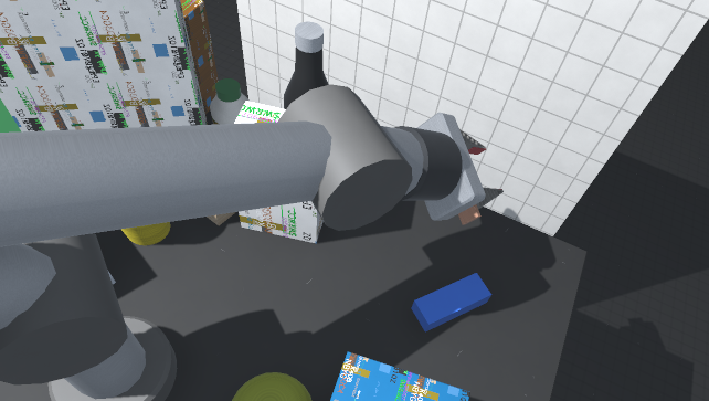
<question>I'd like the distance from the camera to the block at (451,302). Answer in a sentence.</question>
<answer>The block at (451,302) appears at a camera distance of 59.9 cm.</answer>
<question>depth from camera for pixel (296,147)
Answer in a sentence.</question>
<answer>The distance between the lens and pixel (296,147) is 38.1 cm.</answer>
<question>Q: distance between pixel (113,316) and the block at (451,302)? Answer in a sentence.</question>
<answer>Pixel (113,316) and the block at (451,302) are 36.5 cm apart.</answer>
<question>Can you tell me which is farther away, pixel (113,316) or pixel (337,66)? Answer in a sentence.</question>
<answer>Of pixel (113,316) and pixel (337,66), the one with the larger depth is pixel (337,66).</answer>
